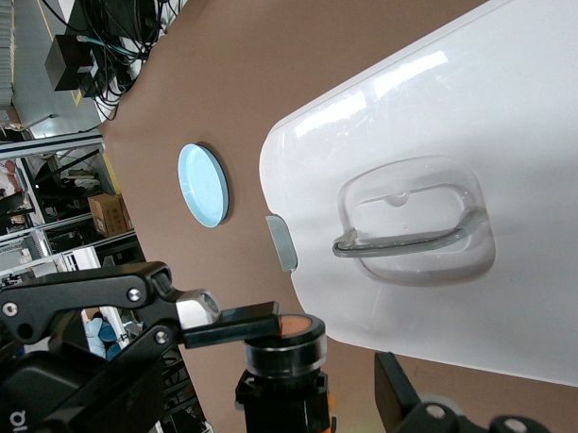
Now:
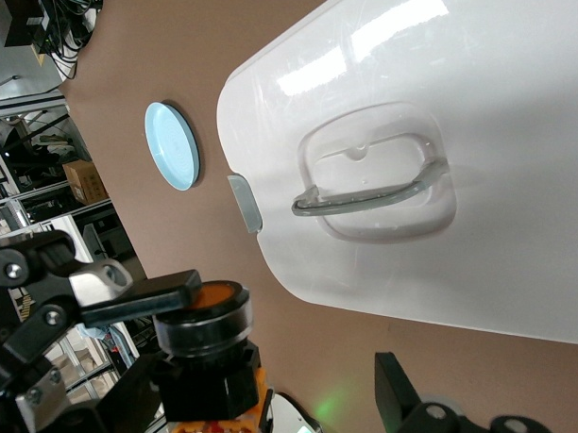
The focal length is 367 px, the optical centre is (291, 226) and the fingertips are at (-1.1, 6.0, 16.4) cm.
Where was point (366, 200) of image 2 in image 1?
[408, 245]
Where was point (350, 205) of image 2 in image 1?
[392, 248]
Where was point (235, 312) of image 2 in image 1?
[313, 342]
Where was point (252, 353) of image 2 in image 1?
[324, 380]
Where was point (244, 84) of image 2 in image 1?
[289, 133]
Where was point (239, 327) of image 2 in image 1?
[316, 356]
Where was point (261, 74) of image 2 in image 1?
[306, 125]
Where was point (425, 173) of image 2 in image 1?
[465, 221]
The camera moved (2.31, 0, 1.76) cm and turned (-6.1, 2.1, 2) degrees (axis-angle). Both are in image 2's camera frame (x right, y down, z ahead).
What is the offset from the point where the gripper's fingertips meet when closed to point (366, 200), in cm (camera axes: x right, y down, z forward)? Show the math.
Same point in image 1: (408, 245)
Lens distortion: small
Corrected for the turn = (408, 245) rotated by (6.1, -2.1, -2) degrees = (393, 202)
Disparity in x = 393 - 366 = 27 px
Pixels from centre = 393 - 291 = 102 px
Depth = (focal length * move right - pixels from centre * move ahead) / disparity = (367 * 2.31 - 102 * 1.76) / 27 = (847.77 - 179.52) / 27 = 668.25 / 27 = 24.8 cm
Right of the camera = (x - centre x) * depth / focal length = (366 - 291) * 24.8 / 367 = 5.1 cm
Down from the camera = (y - centre y) * depth / focal length = (200 - 226) * 24.8 / 367 = -1.8 cm
Offset = (right, down, depth) - fingertips = (5.1, -1.8, 24.8) - (-1.1, 6.0, 16.4) = (6.2, -7.8, 8.4) cm
Between the fingers? no
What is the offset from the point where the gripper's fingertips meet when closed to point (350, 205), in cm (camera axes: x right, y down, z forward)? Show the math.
Same point in image 1: (392, 248)
Lens distortion: small
Corrected for the turn = (392, 248) rotated by (6.1, -2.1, -2) degrees = (378, 206)
Disparity in x = 378 - 350 = 28 px
Pixels from centre = 378 - 291 = 87 px
Depth = (focal length * move right - pixels from centre * move ahead) / disparity = (367 * 2.31 - 87 * 1.76) / 28 = (847.77 - 153.12) / 28 = 694.65 / 28 = 24.8 cm
Right of the camera = (x - centre x) * depth / focal length = (350 - 291) * 24.8 / 367 = 4.0 cm
Down from the camera = (y - centre y) * depth / focal length = (205 - 226) * 24.8 / 367 = -1.4 cm
Offset = (right, down, depth) - fingertips = (4.0, -1.4, 24.8) - (-1.1, 6.0, 16.4) = (5.1, -7.4, 8.4) cm
Between the fingers? no
